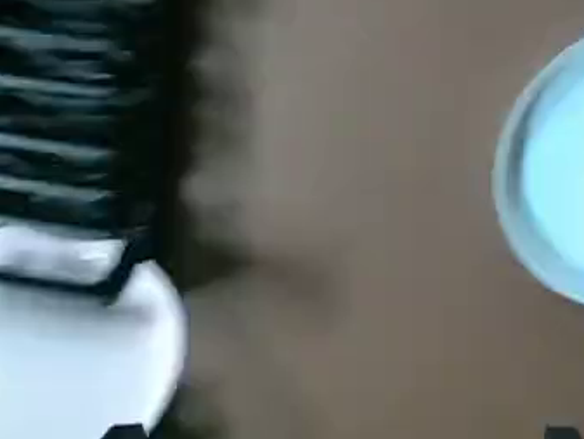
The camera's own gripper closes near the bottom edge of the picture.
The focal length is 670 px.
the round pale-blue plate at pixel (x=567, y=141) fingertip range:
11.6 inches.
